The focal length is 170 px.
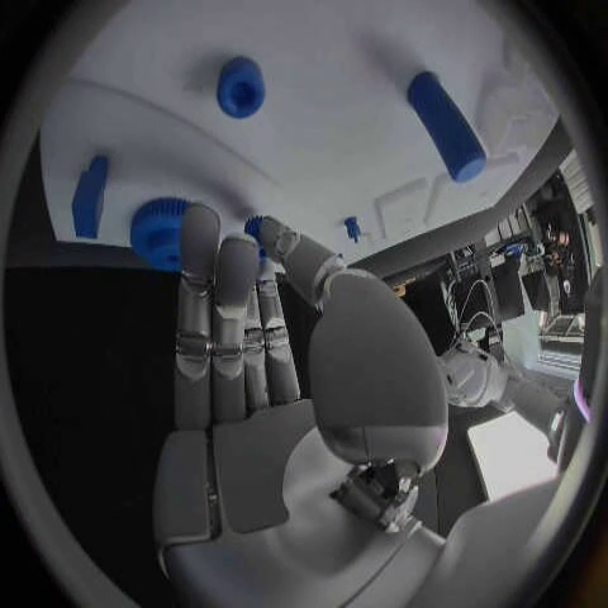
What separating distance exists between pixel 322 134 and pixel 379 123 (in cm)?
3.1

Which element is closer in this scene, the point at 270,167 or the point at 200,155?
the point at 200,155

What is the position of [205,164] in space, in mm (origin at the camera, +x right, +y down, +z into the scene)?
(-51, -61, 73)

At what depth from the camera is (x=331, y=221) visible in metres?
0.165

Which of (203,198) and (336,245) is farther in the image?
(336,245)

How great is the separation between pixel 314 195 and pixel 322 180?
1.6 centimetres

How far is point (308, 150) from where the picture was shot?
7.9cm

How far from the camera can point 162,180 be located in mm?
68

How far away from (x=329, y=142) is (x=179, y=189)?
0.091 metres

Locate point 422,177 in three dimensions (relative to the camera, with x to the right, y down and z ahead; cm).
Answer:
(10.7, -8.8, 11.0)

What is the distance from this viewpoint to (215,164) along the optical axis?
0.075m

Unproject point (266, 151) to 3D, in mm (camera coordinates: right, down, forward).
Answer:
(-18, -65, 77)

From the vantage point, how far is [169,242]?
0.088 meters

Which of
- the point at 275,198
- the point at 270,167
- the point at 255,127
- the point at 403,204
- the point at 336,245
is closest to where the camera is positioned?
the point at 255,127

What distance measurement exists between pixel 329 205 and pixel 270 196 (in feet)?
0.180

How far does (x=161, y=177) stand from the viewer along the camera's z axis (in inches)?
2.63

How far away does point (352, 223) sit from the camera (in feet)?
0.545

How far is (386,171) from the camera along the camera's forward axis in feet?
0.340

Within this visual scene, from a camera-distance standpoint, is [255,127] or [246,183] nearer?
[255,127]

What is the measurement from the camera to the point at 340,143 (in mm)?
78

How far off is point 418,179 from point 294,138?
0.379 feet

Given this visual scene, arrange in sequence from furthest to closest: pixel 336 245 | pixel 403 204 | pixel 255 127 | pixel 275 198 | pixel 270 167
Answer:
1. pixel 336 245
2. pixel 403 204
3. pixel 275 198
4. pixel 270 167
5. pixel 255 127

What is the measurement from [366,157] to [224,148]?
0.085 metres
